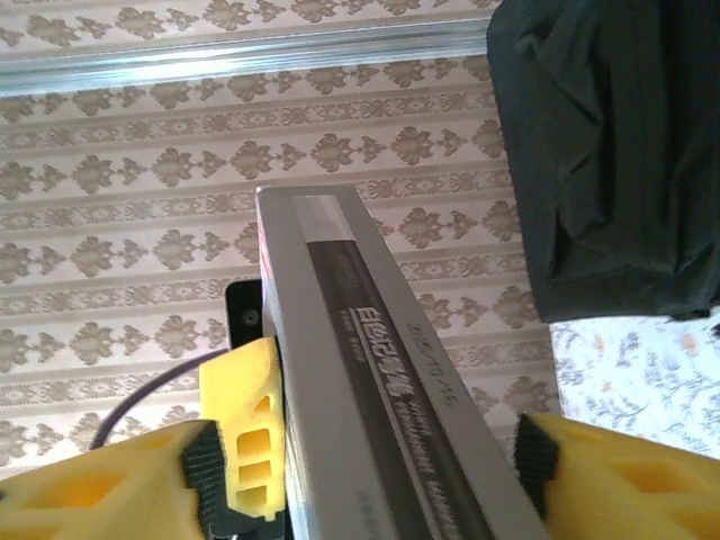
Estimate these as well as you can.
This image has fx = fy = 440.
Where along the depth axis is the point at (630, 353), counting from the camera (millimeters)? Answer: 426
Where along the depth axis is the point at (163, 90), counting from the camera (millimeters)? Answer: 754
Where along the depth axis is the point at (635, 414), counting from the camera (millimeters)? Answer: 427
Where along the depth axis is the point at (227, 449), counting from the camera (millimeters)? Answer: 131
